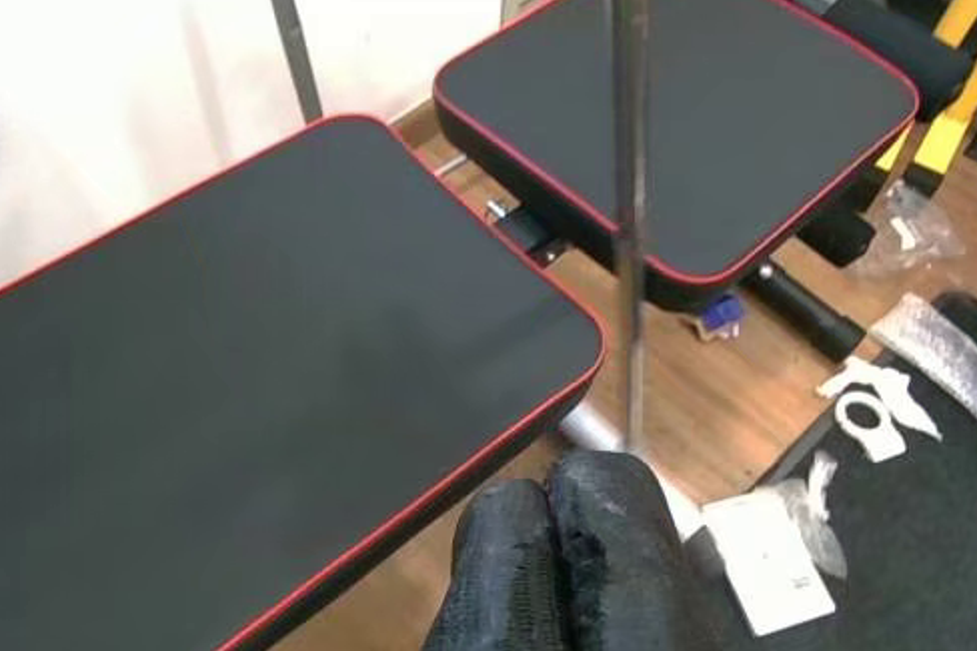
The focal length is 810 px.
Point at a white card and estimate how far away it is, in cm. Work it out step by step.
Location: (775, 581)
Edges: (738, 497), (796, 623)
Span in the image = sqrt((796 - 738)**2 + (623 - 497)**2) = 139 px
Real span ~ 14.0 cm
Distance = focal length * real span / span in the image = 810 * 14.0 / 139 = 81.6 cm
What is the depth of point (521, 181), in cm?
56.0
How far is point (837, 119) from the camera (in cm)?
57.4
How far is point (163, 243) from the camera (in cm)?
48.4
